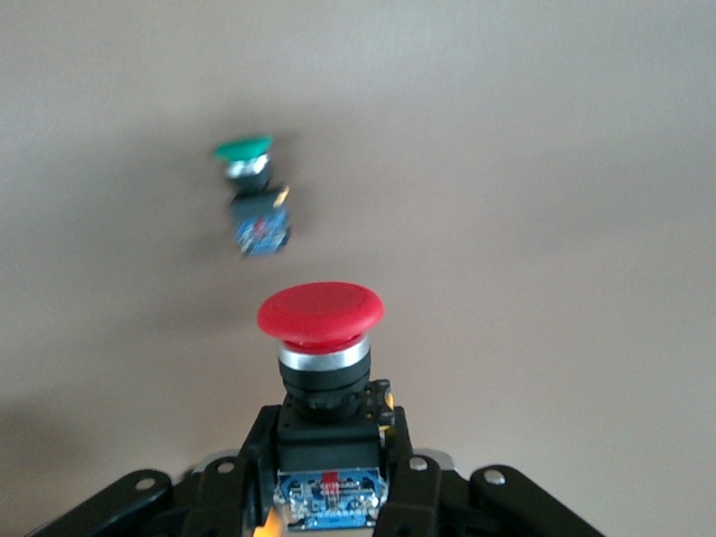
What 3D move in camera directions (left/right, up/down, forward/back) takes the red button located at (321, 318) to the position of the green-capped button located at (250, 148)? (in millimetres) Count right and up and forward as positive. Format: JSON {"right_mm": -63, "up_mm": 97, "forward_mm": 161}
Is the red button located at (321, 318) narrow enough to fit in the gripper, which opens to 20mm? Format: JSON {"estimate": false}
